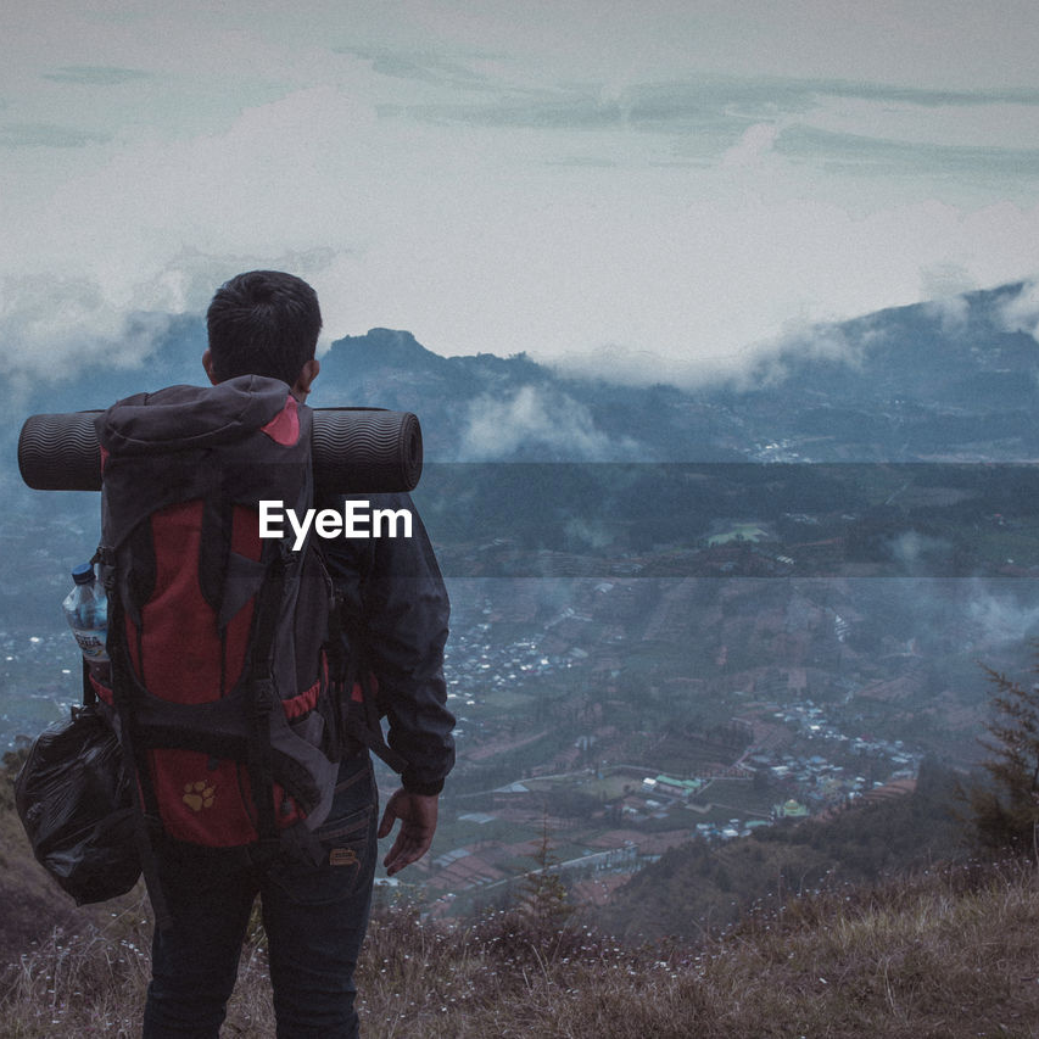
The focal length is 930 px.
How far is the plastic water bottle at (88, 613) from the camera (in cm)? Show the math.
Edges: (88, 563), (92, 672)
Real size ~ 21.6 cm
Size in pixels = sqrt((92 - 88)**2 + (672 - 563)**2) = 109 px
Distance = focal length * real size / size in pixels = 930 * 21.6 / 109 = 184.3 cm
